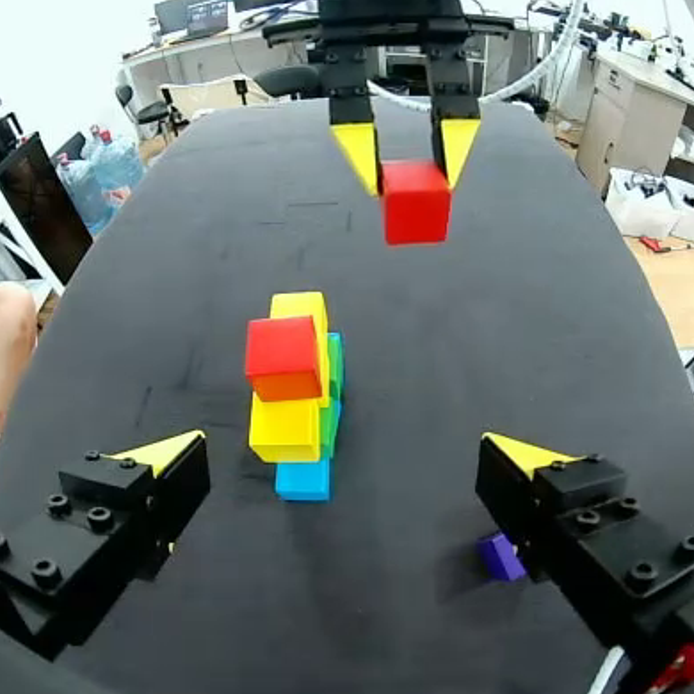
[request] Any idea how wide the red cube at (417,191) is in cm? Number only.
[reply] 3.1
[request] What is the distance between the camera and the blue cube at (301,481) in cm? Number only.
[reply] 20.5
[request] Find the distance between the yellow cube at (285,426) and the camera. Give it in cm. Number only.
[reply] 16.8
